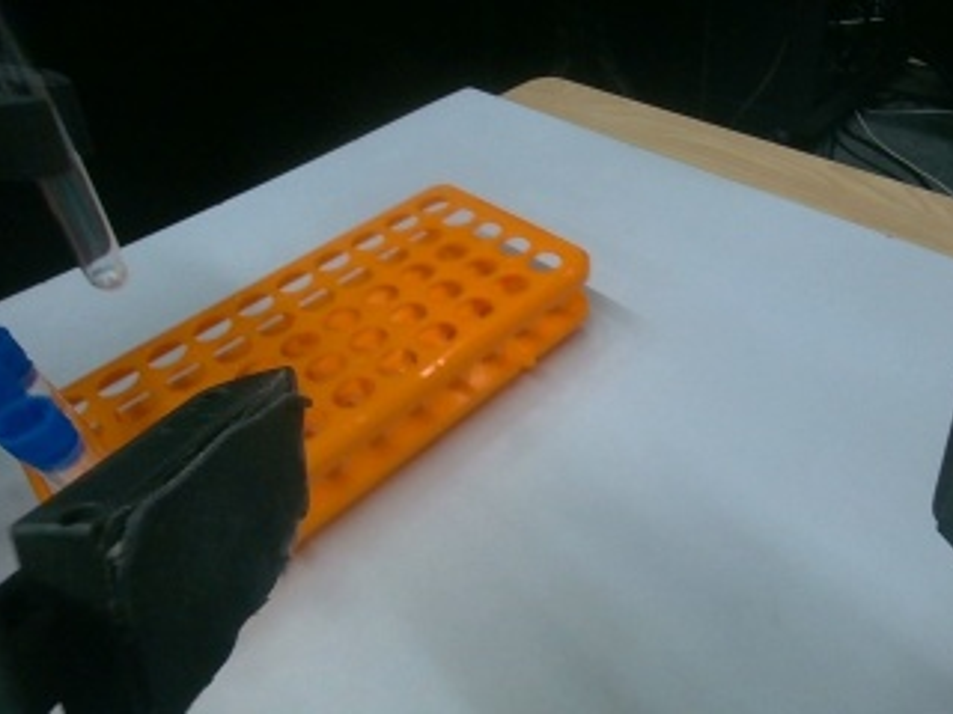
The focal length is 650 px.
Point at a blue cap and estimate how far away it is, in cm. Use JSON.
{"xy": [34, 432], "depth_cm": 17.4}
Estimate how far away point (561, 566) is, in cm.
25.5
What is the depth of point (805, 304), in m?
0.349
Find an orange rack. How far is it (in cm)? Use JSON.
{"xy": [412, 316], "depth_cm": 30.8}
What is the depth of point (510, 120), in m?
0.546
